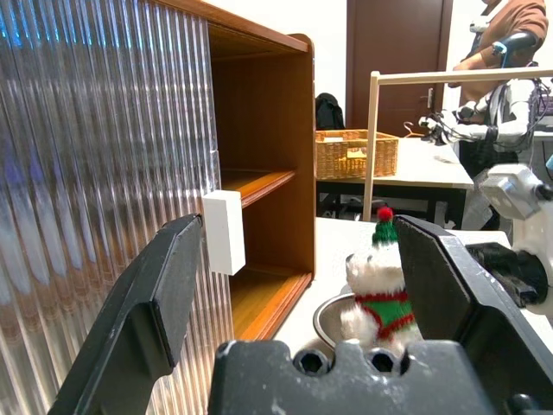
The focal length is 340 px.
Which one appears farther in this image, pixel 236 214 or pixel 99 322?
pixel 236 214

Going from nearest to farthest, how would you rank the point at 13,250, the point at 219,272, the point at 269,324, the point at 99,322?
1. the point at 99,322
2. the point at 13,250
3. the point at 219,272
4. the point at 269,324

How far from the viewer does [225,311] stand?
0.976ft

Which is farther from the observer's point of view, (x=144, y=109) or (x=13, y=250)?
(x=144, y=109)

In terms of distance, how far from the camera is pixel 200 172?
0.818ft

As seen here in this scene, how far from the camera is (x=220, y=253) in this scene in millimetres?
257

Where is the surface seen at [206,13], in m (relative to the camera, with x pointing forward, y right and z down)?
(0.237, -0.049, -0.138)

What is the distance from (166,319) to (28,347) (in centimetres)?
11.7

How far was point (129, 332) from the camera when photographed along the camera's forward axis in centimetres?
6.8

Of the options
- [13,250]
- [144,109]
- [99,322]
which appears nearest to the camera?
[99,322]

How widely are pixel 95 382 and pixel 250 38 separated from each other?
0.333m

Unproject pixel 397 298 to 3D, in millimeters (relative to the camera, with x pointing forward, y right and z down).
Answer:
(306, 109, 80)

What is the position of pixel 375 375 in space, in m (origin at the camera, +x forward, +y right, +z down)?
(0.059, 0.017, 0.029)

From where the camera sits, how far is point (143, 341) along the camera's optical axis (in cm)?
7.2

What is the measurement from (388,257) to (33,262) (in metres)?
0.269

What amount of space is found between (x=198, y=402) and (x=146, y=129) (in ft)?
0.682

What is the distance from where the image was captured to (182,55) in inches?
8.82

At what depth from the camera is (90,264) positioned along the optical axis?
17.0 cm

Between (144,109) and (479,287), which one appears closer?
(479,287)

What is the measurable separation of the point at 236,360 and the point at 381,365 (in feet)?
0.090

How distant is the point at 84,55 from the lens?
0.522 feet

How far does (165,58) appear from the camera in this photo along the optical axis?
210mm

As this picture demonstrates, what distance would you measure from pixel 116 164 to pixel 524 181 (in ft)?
0.992
